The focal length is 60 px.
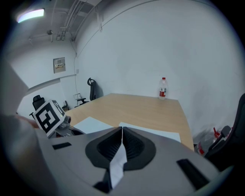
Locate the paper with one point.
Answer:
(118, 164)

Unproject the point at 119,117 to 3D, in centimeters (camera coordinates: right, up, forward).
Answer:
(-2.6, -13.2, 37.3)

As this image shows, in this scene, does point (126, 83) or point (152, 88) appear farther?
point (126, 83)

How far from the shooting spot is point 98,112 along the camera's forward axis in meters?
0.449

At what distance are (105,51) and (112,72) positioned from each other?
42.5 centimetres

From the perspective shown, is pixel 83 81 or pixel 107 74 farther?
pixel 83 81

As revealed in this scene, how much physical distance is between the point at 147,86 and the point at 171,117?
441 millimetres

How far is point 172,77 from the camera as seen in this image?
46.2 cm

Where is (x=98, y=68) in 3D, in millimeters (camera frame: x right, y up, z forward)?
(-505, 607, 1036)

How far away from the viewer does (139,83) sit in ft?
2.302

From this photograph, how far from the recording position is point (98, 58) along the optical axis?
95.1cm

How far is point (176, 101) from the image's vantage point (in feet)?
1.515

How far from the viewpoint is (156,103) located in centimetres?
49.9

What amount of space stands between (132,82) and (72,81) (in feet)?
7.536

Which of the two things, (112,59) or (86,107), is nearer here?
(86,107)

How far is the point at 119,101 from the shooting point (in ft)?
2.065

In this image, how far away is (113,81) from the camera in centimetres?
93.9

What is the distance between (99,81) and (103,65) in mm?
357
